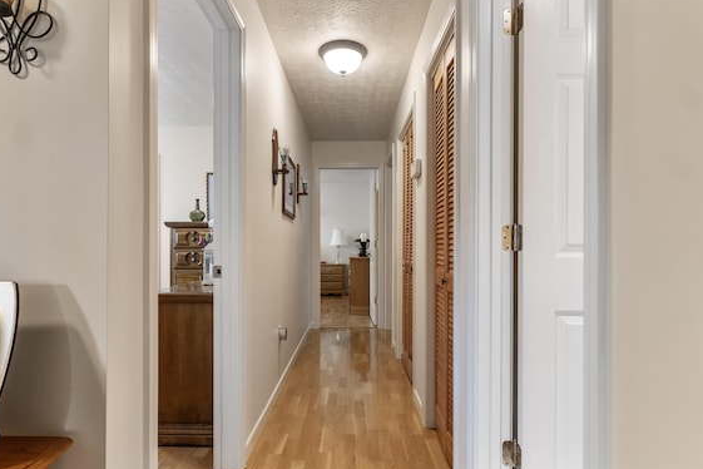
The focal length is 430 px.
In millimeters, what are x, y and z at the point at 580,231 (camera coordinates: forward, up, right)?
(1458, 10, 777)

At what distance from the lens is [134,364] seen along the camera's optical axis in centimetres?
106

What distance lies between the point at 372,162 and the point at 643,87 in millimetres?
4883

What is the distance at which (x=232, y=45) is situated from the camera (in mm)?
2108

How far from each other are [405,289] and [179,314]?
2070mm

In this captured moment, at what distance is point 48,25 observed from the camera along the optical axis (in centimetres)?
95

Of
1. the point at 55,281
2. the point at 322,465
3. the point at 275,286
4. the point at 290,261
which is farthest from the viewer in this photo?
the point at 290,261

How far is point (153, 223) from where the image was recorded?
1166mm

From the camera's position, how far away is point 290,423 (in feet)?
8.53

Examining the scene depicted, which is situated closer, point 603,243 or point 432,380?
point 603,243

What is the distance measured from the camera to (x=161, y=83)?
3.69 meters

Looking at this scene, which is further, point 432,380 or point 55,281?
point 432,380

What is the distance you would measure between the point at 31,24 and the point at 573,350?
1.76 meters

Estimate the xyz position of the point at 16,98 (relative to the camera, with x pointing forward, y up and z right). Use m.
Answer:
(0.95, 0.30, -0.74)

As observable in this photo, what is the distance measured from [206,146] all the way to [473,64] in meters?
4.04

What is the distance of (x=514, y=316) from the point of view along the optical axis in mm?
1526

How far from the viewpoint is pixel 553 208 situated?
4.77 feet

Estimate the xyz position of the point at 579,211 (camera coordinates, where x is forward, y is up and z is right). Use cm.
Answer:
(146, 8, 77)

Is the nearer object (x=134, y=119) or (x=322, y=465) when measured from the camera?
(x=134, y=119)

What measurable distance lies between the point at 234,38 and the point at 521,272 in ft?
5.62

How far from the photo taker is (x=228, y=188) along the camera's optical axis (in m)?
2.08

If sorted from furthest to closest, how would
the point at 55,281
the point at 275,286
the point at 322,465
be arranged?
the point at 275,286 > the point at 322,465 > the point at 55,281

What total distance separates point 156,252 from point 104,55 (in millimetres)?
503
